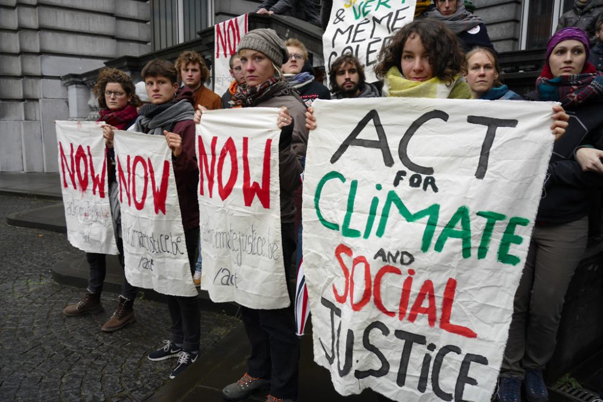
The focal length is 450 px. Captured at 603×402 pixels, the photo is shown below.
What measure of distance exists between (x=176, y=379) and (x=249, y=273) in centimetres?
95

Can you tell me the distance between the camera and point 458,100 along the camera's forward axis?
1740mm

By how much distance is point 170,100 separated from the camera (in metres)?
3.06

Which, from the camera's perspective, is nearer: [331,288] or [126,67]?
[331,288]

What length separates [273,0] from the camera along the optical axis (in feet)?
21.9

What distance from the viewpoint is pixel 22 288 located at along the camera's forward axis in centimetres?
445

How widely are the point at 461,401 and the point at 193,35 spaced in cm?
1304

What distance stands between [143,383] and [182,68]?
2785 millimetres

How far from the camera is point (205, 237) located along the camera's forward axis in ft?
8.63

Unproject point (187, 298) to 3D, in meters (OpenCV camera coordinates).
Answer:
(-0.74, 0.63, 2.94)

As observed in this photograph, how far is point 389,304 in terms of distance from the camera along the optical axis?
6.01 ft

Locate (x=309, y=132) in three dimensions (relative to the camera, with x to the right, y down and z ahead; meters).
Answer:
(0.04, -0.34, 2.21)

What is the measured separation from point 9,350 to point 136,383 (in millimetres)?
1119

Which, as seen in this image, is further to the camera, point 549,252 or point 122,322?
point 122,322

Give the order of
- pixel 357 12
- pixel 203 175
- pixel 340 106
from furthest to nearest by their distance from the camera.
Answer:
pixel 357 12, pixel 203 175, pixel 340 106

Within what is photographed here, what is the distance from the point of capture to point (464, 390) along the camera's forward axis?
1721 millimetres

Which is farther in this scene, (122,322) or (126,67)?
(126,67)

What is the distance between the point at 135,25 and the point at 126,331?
456 inches

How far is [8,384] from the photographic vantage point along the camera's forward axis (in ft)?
9.30

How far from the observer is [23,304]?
4.09m

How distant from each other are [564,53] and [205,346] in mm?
2959

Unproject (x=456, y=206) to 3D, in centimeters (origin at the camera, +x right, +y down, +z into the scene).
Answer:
(59, 2, 173)

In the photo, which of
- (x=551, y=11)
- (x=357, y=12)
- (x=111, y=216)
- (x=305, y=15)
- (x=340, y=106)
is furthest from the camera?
(x=551, y=11)
